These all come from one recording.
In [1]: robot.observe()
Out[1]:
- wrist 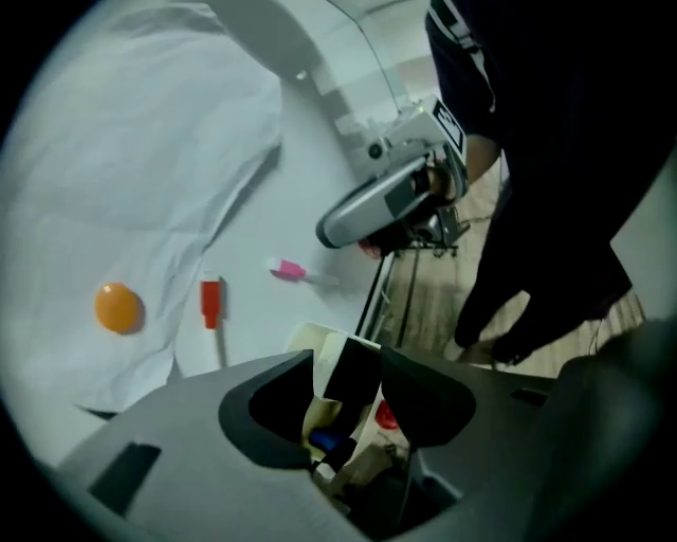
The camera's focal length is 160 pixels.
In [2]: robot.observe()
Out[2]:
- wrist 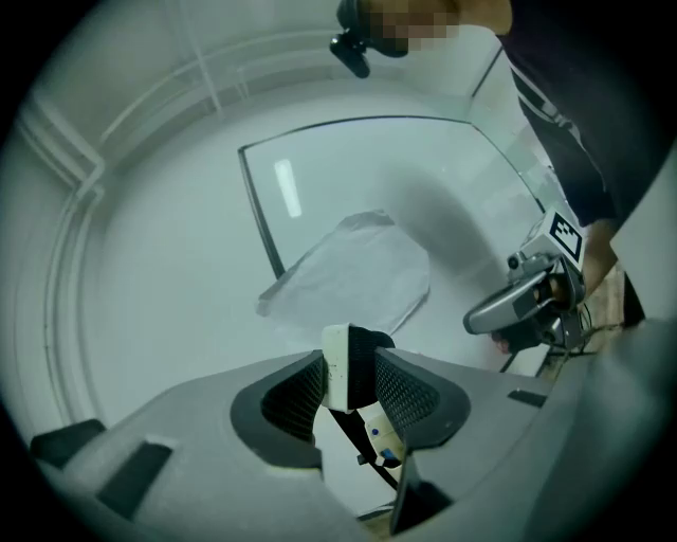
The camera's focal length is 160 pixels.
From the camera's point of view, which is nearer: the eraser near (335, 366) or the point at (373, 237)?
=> The eraser near (335, 366).
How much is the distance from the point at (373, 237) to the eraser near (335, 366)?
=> 0.242 m.
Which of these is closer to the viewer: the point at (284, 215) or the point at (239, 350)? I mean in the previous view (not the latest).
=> The point at (239, 350).
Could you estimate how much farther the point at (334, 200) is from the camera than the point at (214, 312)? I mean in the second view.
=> 0.075 m.
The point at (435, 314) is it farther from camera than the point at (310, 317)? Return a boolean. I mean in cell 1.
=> True
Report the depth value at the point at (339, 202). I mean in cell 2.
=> 0.325 m.
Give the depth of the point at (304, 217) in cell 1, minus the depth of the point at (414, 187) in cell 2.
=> -0.167 m.
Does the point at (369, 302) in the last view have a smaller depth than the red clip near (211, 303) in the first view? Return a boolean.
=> False
